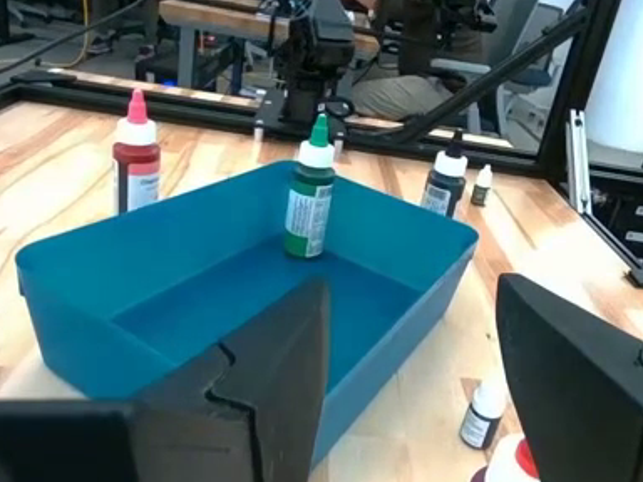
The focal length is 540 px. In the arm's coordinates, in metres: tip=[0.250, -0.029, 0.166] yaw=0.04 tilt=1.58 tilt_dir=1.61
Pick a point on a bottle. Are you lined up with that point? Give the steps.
Bottle: at (315, 174)
Where the gripper would land if lowered vertically: below the image
Error right in the image ≈ -0.041 m
Error up in the image ≈ 0.319 m
Image right, in the arm's axes = (cos(yaw), sin(yaw)) = (cos(0.04), sin(0.04)) = (0.999, 0.040)
Image up, in the arm's axes = (-sin(yaw), cos(yaw)) = (-0.040, 0.999)
Move = error right × image right + error up × image up = -0.041 × (0.999, 0.040) + 0.319 × (-0.040, 0.999) = (-0.054, 0.317) m
Target = tip + move = (0.250, -0.029) + (-0.054, 0.317) = (0.196, 0.288) m
Length of the move = √((-0.054)² + 0.317²) = 0.322 m
Lined up (within 0.02 m)? 0.322 ≥ 0.02, so no
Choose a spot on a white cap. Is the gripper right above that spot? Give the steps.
White cap: at (489, 395)
Where the gripper would land if lowered vertically: below the image
Error right in the image ≈ 0.080 m
Error up in the image ≈ 0.149 m
Image right, in the arm's axes = (cos(yaw), sin(yaw)) = (cos(0.04), sin(0.04)) = (0.999, 0.040)
Image up, in the arm's axes = (-sin(yaw), cos(yaw)) = (-0.040, 0.999)
Move = error right × image right + error up × image up = 0.080 × (0.999, 0.040) + 0.149 × (-0.040, 0.999) = (0.074, 0.152) m
Target = tip + move = (0.250, -0.029) + (0.074, 0.152) = (0.324, 0.123) m
Length of the move = √(0.074² + 0.152²) = 0.169 m
Lined up (within 0.02 m)? 0.169 ≥ 0.02, so no
